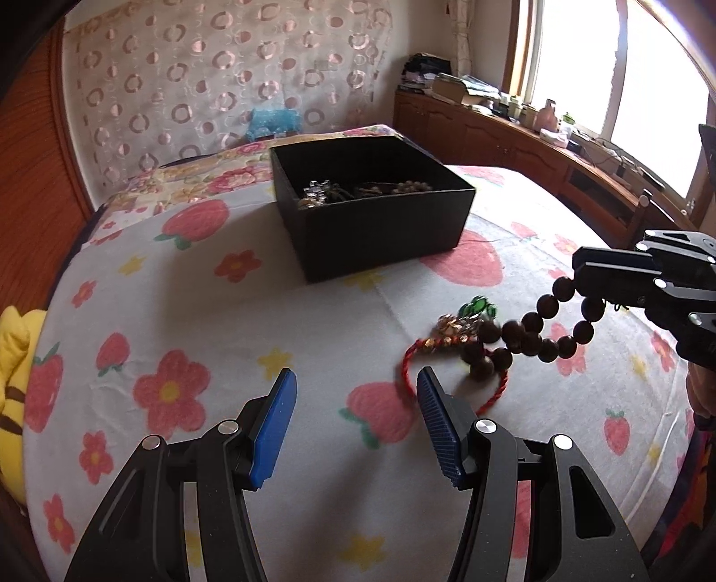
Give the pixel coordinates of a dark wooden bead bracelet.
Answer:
(537,336)

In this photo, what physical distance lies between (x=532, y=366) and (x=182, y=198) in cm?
109.0

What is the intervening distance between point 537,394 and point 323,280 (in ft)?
0.51

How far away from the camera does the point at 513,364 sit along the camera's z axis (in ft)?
0.48

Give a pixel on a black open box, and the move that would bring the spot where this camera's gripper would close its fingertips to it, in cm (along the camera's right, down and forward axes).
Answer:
[376,215], offset (1.2, -8.8, 2.7)

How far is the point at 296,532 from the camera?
8.8cm

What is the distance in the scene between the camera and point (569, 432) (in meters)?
0.12

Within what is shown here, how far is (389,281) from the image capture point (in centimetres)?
18.6

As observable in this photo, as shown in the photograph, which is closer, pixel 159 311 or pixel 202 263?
pixel 159 311

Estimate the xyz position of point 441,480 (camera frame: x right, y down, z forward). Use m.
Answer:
(0.040, 0.083, 0.106)

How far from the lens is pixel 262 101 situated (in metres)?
1.45

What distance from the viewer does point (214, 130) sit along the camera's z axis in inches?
56.42

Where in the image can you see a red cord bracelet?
[405,363]

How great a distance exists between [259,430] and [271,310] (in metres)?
0.10

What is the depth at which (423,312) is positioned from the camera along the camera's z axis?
17.1 cm

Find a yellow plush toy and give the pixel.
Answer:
[14, 358]

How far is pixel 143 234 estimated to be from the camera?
218mm

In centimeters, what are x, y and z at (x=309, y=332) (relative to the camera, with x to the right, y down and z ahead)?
(-2.8, 1.6, 15.7)

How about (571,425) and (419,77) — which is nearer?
(571,425)

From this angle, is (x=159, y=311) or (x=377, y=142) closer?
(x=159, y=311)

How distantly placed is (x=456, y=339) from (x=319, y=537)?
12.8 centimetres

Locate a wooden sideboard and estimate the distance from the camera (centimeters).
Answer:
(537, 148), 95.6 centimeters
